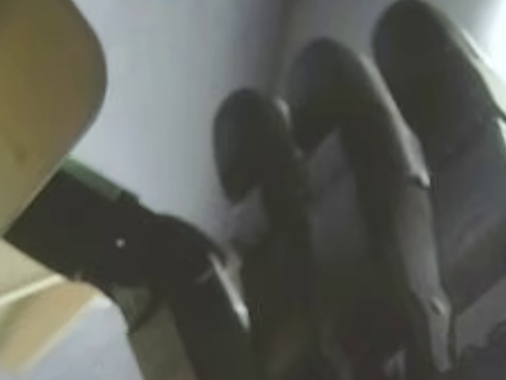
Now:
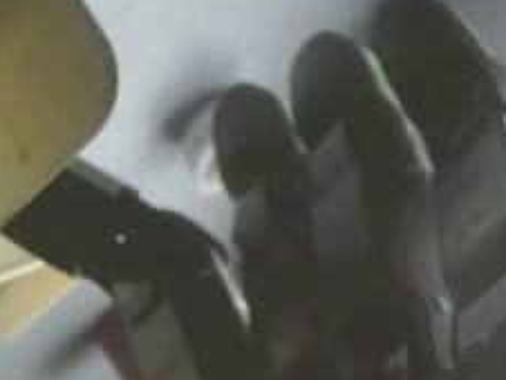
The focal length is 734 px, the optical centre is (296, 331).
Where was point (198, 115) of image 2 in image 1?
hidden
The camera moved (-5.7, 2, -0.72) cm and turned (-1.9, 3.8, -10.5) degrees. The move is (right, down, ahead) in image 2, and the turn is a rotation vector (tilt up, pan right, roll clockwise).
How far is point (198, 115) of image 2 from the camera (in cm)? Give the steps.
In image 1: hidden, so can't triangulate
Depth ≈ 28.6 cm
